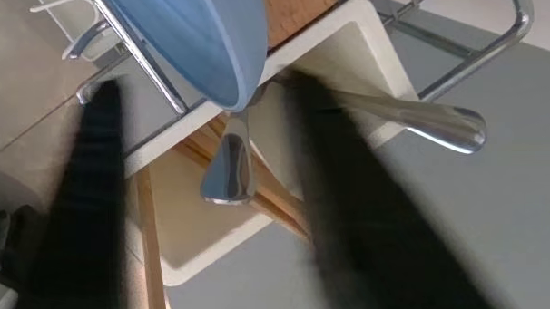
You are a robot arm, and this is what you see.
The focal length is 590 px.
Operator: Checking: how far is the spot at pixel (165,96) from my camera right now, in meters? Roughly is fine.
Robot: 0.25 m
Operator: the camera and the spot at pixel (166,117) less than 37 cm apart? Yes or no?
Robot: yes
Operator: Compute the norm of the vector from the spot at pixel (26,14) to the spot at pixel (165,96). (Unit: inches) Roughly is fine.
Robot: 24 in
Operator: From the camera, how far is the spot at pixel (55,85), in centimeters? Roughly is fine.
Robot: 82 cm
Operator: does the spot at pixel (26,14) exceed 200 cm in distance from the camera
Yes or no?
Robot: no
